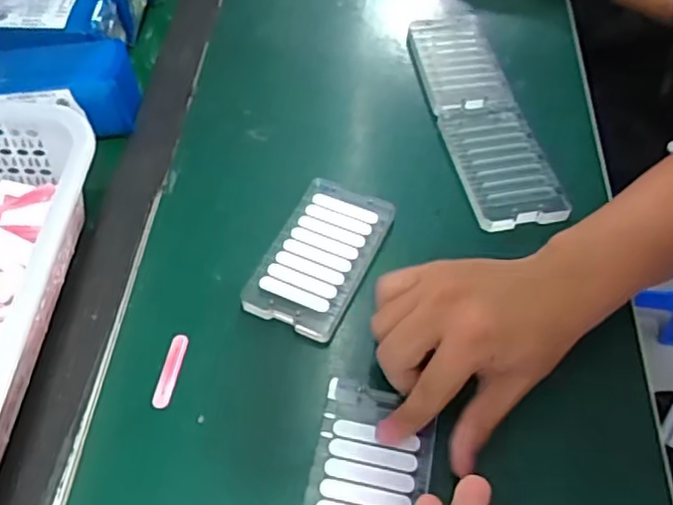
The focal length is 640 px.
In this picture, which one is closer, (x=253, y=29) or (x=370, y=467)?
(x=370, y=467)

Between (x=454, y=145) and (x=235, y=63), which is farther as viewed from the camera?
(x=235, y=63)

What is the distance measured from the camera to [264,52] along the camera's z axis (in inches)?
24.00

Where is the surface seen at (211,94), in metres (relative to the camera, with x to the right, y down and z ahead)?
(-0.111, -0.141, 0.570)

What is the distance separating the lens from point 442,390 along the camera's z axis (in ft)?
1.185

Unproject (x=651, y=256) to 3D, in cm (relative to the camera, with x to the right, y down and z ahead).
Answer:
(18.9, 0.3, 39.0)

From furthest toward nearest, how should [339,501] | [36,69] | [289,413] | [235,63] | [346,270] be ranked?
[235,63] > [36,69] > [346,270] > [289,413] > [339,501]

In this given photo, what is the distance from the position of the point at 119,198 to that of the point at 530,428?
0.344 metres

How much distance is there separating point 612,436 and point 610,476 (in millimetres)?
23

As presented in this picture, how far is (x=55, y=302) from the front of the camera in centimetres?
43.1

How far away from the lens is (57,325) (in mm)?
433

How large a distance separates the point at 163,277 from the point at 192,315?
1.56 inches

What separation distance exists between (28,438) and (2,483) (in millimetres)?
28

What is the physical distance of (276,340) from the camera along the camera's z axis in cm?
43.0

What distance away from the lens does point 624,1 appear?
2.119ft

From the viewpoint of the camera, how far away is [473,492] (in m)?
0.306

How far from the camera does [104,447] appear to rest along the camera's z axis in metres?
0.381

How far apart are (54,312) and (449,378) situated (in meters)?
0.270

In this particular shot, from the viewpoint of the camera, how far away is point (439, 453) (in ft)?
1.225

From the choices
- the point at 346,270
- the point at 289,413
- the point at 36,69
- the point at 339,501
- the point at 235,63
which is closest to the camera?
the point at 339,501

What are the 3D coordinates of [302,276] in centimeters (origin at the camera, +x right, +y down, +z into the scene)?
(-2.4, 1.7, 44.5)

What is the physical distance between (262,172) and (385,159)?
102 millimetres

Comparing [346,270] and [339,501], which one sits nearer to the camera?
[339,501]
